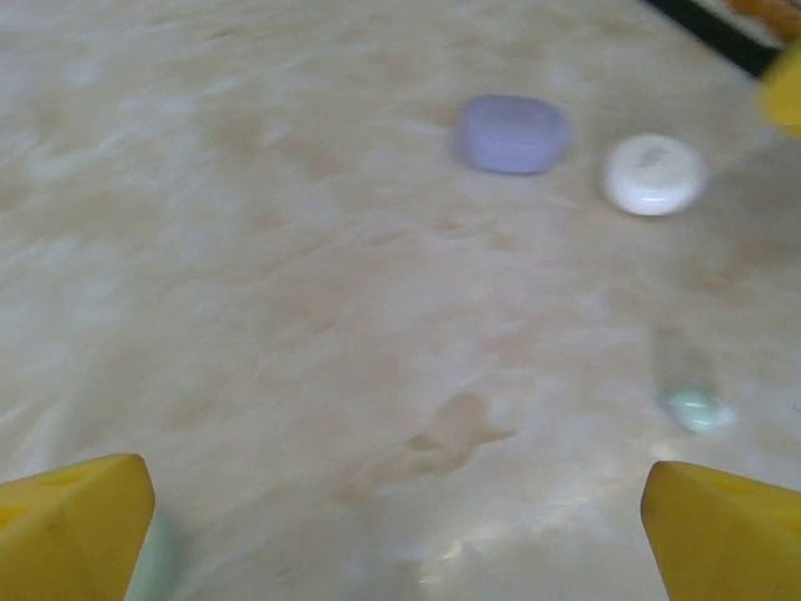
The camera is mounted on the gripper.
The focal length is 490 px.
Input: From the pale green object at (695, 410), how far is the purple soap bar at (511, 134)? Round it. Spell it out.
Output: Six inches
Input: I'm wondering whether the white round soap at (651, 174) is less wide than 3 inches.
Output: Yes
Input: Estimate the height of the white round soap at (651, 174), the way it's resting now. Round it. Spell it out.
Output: One inch
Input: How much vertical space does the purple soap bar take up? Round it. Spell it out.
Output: One inch
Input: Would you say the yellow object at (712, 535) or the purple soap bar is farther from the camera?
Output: The purple soap bar
